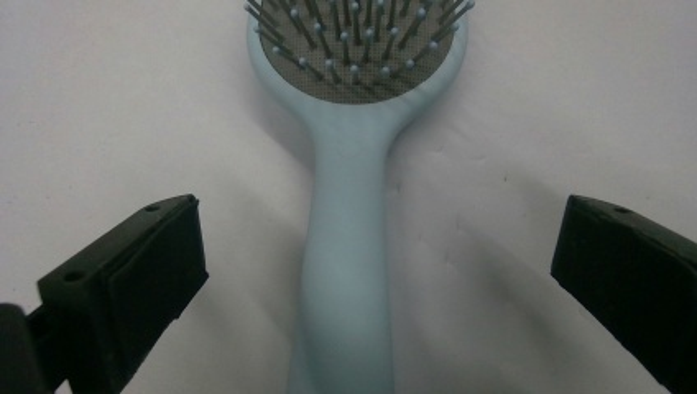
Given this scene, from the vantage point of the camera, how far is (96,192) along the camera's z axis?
12.4cm

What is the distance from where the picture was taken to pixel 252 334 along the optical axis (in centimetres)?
11.2

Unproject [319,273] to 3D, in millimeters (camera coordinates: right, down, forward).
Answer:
(-7, 20, 94)

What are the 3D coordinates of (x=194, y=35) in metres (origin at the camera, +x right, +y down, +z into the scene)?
(-0.059, -0.063, 0.137)

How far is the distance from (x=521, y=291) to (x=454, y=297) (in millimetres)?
21

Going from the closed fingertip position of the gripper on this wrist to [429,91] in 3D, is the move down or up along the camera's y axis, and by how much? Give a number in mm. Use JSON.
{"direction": "up", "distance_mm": 40}

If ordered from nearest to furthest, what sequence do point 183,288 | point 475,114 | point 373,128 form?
point 183,288 → point 373,128 → point 475,114

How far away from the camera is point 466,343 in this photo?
4.30 inches

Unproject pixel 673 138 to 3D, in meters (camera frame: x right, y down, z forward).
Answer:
(0.112, -0.020, 0.121)

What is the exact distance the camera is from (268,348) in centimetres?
11.1

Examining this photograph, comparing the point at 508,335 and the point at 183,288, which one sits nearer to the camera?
the point at 183,288

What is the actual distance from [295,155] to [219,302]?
55 mm

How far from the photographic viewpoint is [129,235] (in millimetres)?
67

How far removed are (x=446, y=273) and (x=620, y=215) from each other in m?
0.052

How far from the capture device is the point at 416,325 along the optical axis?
111mm

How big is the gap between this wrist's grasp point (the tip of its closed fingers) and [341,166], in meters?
0.022

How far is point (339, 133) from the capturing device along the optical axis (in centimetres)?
10.4

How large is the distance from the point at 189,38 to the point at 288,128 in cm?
5.5

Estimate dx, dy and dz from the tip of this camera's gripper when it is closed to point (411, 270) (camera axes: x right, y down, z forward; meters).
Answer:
(0.012, 0.015, 0.002)

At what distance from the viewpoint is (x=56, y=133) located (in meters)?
0.130

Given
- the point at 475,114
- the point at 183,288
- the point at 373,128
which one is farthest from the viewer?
the point at 475,114

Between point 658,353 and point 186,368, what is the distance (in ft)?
0.390

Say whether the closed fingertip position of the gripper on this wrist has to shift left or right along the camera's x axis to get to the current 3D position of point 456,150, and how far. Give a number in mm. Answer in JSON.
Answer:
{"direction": "right", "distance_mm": 29}

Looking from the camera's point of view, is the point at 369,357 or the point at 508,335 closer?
the point at 369,357

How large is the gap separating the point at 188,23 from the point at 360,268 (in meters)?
0.117

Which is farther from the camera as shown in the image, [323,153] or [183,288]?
[323,153]

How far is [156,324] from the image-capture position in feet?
0.229
